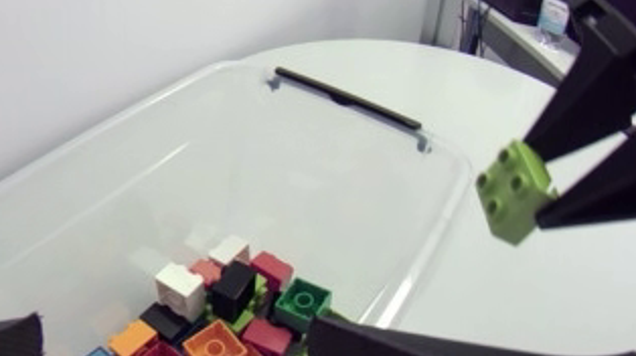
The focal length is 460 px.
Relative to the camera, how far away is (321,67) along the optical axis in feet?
2.454

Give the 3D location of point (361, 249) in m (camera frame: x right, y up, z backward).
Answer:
(0.033, -0.051, -0.334)

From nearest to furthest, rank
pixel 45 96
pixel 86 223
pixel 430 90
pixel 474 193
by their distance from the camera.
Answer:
1. pixel 86 223
2. pixel 45 96
3. pixel 474 193
4. pixel 430 90

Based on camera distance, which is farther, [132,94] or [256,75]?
[132,94]

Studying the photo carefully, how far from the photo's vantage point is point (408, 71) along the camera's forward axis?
0.787 metres

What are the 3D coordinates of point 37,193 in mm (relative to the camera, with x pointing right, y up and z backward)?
(-138, -6, -198)

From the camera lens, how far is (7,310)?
19.9 centimetres

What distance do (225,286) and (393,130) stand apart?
0.493 ft

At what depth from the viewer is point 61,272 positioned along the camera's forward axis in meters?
0.227

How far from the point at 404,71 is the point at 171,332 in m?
0.624

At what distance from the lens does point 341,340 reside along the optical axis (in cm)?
9.4

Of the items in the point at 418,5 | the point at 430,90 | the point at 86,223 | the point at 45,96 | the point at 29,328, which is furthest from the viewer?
the point at 418,5

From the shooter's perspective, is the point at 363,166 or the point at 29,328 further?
the point at 363,166

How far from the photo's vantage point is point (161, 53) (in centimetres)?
59.9

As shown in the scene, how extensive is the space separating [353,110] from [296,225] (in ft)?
0.377

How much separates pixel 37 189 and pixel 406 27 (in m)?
1.330

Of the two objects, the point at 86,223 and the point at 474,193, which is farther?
the point at 474,193

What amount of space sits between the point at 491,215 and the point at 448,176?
0.082 metres

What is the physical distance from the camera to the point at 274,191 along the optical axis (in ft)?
1.159

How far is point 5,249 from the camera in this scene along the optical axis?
18.9cm

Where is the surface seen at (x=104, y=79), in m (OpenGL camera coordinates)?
(-0.266, 0.131, -0.532)

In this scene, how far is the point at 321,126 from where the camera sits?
0.305 metres

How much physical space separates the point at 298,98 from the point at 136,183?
12.0 cm
